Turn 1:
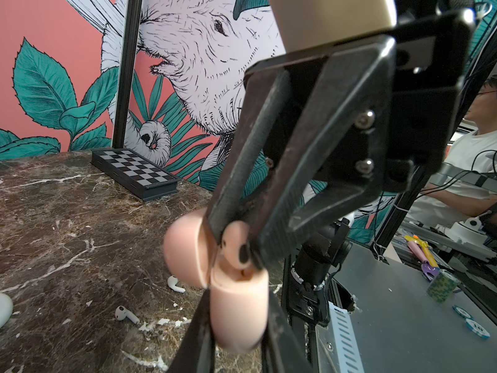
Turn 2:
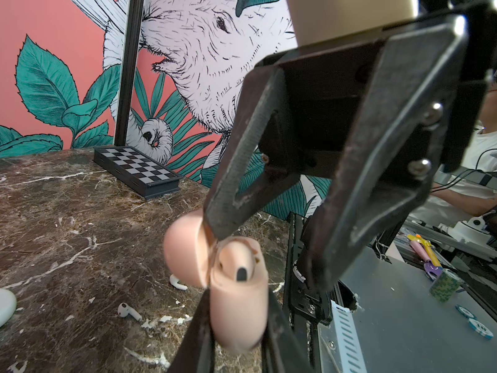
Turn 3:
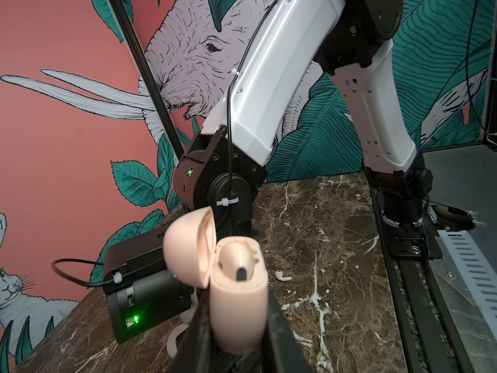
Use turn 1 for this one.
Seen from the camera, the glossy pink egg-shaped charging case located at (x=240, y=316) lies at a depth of 67 mm.
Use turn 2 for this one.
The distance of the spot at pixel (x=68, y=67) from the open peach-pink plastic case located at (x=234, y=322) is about 814 mm.
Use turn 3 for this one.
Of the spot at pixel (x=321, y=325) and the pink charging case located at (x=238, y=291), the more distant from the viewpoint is the spot at pixel (x=321, y=325).
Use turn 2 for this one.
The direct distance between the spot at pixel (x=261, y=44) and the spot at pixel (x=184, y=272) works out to 717 mm.
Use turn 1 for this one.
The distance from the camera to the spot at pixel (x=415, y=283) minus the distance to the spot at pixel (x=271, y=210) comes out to 549 mm.
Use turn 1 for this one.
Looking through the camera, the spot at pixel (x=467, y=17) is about 72 mm away.
